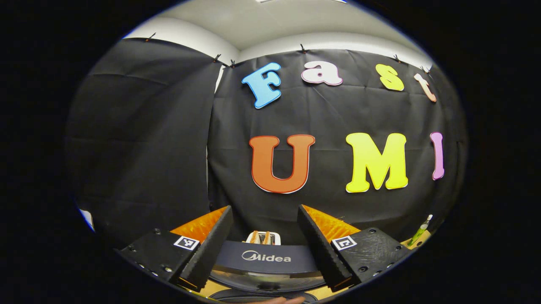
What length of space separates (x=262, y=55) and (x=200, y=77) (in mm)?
525

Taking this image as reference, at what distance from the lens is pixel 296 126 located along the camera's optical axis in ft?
2.05

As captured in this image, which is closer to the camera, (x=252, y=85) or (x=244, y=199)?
(x=244, y=199)

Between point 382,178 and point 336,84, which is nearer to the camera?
point 382,178

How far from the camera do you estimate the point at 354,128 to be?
0.53m

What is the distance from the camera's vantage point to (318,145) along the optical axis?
57.7 cm

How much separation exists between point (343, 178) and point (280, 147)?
1.097ft

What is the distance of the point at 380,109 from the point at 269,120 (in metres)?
0.61

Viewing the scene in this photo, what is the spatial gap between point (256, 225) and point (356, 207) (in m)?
0.49

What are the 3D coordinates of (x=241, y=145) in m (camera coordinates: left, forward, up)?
(0.148, 0.695, 0.048)

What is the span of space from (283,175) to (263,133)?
0.26 meters

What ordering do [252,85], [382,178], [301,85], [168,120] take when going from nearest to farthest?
[382,178]
[168,120]
[301,85]
[252,85]

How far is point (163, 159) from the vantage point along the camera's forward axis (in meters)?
0.52

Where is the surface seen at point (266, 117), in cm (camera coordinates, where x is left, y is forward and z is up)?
(1.9, 68.5, 21.7)

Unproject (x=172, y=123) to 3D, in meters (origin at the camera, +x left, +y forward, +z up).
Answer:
(0.510, 0.557, 0.179)

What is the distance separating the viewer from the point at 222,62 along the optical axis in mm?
773

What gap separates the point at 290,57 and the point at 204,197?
3.766ft

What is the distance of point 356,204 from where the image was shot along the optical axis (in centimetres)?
47.1

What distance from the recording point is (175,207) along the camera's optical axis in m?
0.52

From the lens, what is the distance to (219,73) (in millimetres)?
779

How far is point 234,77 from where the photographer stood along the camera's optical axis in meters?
0.80

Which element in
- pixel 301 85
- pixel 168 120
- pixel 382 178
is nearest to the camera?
pixel 382 178

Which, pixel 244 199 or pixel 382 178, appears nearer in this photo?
pixel 382 178
